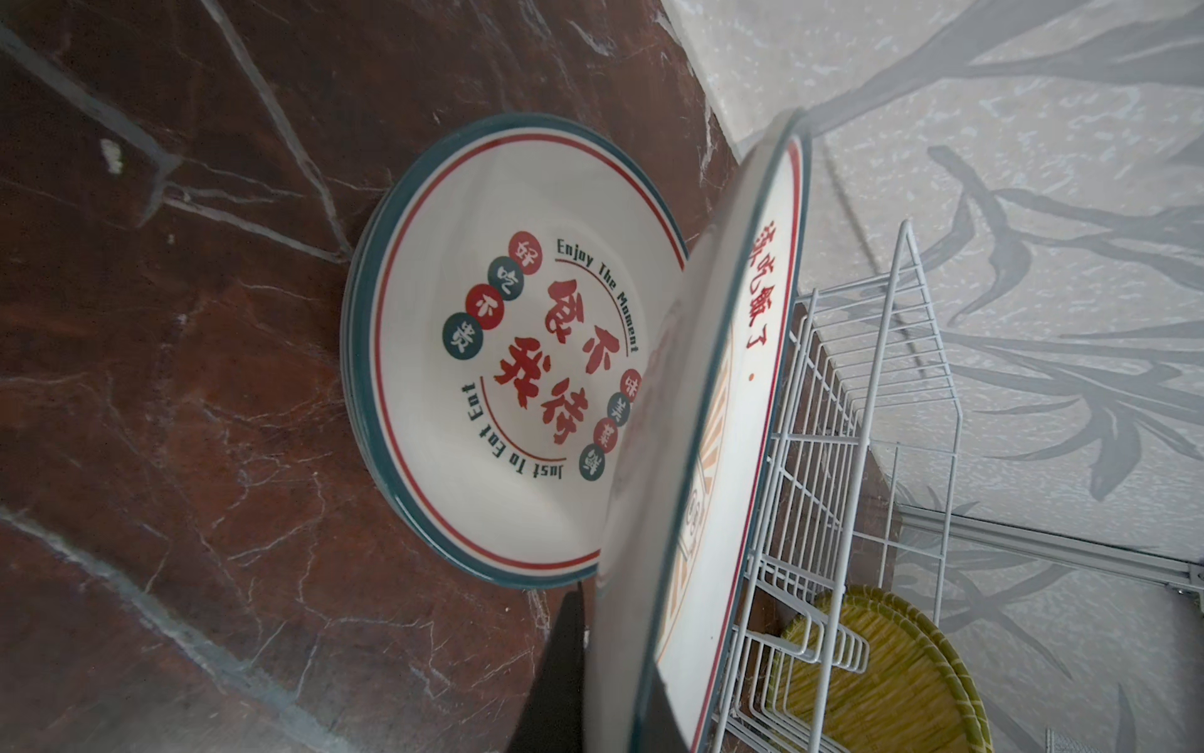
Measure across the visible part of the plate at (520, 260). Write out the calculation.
Real span ≈ 17.3 cm
Edges: (434, 547), (561, 119)
Span in the image = √((561 - 434)² + (547 - 119)²) = 446 px
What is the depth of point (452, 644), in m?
0.196
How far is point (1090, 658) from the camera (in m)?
0.646
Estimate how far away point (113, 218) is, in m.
0.124
